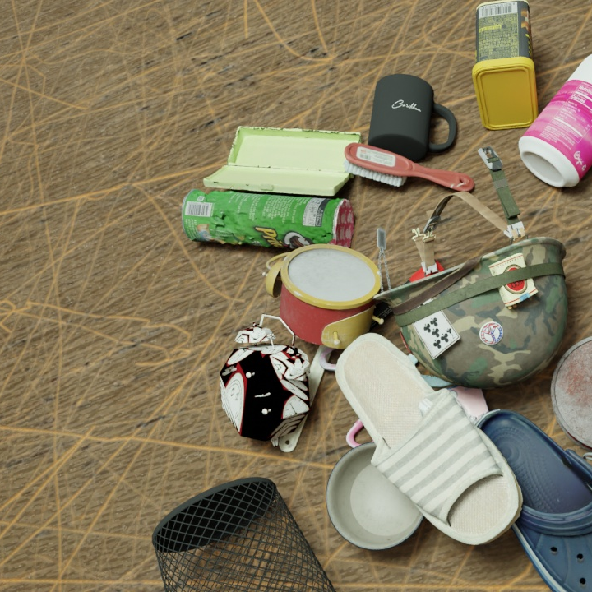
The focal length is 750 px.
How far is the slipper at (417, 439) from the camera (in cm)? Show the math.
Edge pixels: (340, 354), (511, 525)
True size parallel to the image plane ≈ 25.7 cm
Apparent size = √((511 - 340)² + (525 - 354)²) = 242 px
Distance from the camera = focal length · true size / apparent size = 750 · 25.7 / 242 = 79.6 cm
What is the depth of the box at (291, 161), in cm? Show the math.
Edge pixels: (218, 169), (351, 176)
True size parallel to the image plane ≈ 18.0 cm
Apparent size = √((351 - 218)² + (176 - 169)²) = 133 px
Distance from the camera = focal length · true size / apparent size = 750 · 18.0 / 133 = 101.5 cm
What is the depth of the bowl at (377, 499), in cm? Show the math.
Edge pixels: (340, 458), (398, 545)
True size parallel to the image plane ≈ 11.7 cm
Apparent size = √((398 - 340)² + (545 - 458)²) = 105 px
Distance from the camera = focal length · true size / apparent size = 750 · 11.7 / 105 = 83.6 cm
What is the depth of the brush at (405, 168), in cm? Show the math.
Edge pixels: (344, 153), (470, 191)
True size parallel to the image plane ≈ 17.0 cm
Apparent size = √((470 - 344)² + (191 - 153)²) = 132 px
Distance from the camera = focal length · true size / apparent size = 750 · 17.0 / 132 = 96.6 cm
